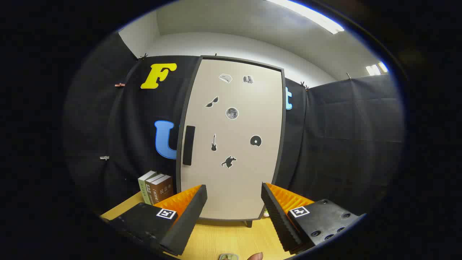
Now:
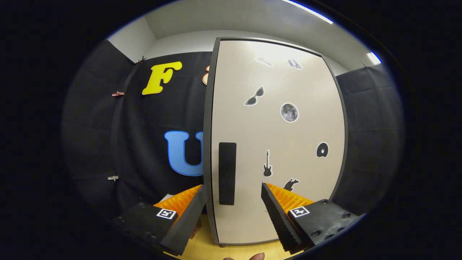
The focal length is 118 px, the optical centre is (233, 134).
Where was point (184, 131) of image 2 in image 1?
[171, 121]
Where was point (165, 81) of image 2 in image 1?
[161, 79]
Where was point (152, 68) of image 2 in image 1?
[152, 66]
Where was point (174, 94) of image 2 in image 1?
[166, 90]
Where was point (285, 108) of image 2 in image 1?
[229, 111]
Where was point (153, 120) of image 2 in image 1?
[147, 110]
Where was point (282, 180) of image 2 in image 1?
[223, 156]
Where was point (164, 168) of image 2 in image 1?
[149, 150]
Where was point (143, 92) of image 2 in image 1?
[141, 86]
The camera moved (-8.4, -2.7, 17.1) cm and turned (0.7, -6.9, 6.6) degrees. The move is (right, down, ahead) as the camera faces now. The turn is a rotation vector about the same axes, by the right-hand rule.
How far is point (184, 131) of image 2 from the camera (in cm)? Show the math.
In image 1: (171, 121)
Lens distortion: too large to triangulate
Estimated depth ≈ 68.7 cm
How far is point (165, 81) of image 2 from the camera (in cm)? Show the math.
In image 1: (161, 79)
Lens distortion: too large to triangulate
Estimated depth ≈ 67.9 cm
